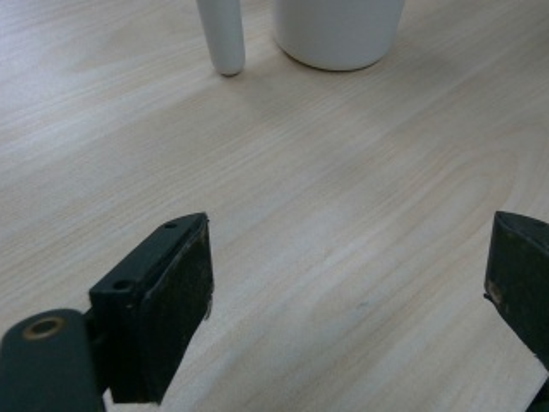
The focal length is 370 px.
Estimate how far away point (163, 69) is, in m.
0.197
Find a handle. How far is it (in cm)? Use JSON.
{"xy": [223, 21], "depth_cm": 16.9}
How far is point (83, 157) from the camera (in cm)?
16.2
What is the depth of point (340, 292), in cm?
13.6
